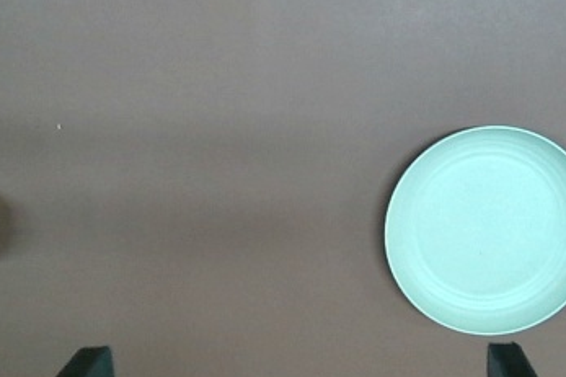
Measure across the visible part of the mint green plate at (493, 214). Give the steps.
Actual span: about 22.1 cm
Edges: (492, 126), (492, 333)
Span in pixels = 333 - 126 = 207 px
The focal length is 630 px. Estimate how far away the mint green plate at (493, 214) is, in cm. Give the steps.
Distance = focal length * actual span / span in pixels = 630 * 22.1 / 207 = 67.3 cm
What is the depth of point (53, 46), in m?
0.657
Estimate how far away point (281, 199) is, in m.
0.675
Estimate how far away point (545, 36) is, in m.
0.649
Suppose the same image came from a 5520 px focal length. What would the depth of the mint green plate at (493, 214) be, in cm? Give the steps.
Distance = focal length * actual span / span in pixels = 5520 * 22.1 / 207 = 589.3 cm
